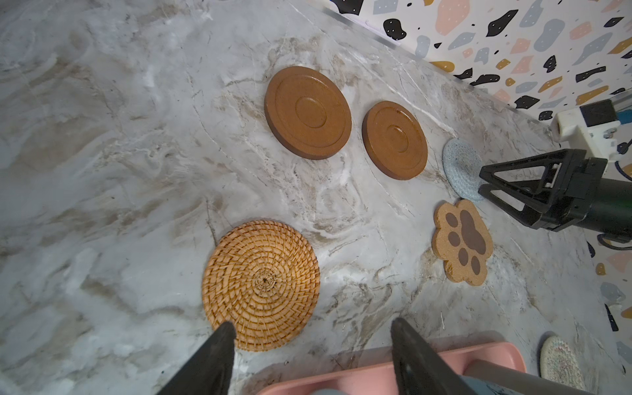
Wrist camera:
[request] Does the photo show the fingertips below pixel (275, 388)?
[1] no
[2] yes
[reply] [1] no
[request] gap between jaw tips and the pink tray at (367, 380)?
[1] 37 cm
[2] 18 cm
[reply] [2] 18 cm
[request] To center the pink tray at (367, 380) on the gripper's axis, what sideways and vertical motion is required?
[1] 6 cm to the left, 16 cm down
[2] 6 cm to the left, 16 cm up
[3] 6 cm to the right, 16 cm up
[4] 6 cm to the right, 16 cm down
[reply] [4] 6 cm to the right, 16 cm down
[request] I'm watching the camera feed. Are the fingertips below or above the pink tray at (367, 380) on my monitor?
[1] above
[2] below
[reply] [1] above
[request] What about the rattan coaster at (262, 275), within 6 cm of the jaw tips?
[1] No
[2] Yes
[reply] [1] No
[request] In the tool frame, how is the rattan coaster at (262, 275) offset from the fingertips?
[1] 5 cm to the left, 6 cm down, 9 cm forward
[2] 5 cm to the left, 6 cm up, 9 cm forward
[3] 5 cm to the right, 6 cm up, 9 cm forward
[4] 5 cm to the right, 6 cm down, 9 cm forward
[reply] [1] 5 cm to the left, 6 cm down, 9 cm forward
